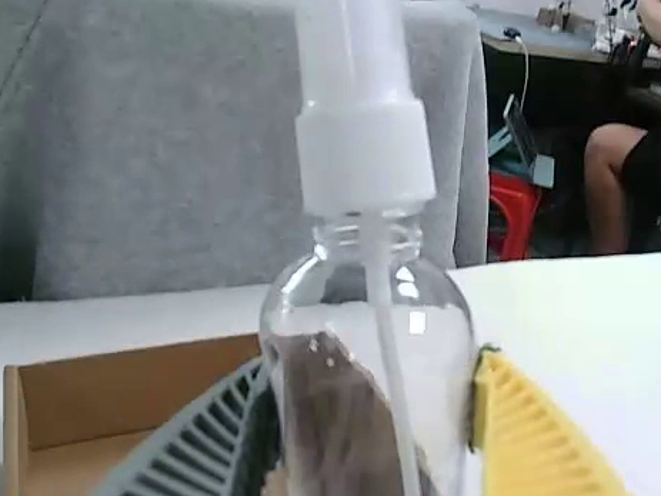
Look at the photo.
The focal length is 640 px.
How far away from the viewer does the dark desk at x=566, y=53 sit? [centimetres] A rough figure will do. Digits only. 180
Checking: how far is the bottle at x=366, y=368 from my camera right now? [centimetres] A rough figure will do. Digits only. 11
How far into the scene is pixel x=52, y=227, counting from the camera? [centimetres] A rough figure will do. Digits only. 47
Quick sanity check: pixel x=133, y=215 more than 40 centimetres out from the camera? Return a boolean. True
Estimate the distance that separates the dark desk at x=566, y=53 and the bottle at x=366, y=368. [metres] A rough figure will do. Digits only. 1.90
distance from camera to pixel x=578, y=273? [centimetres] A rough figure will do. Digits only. 61
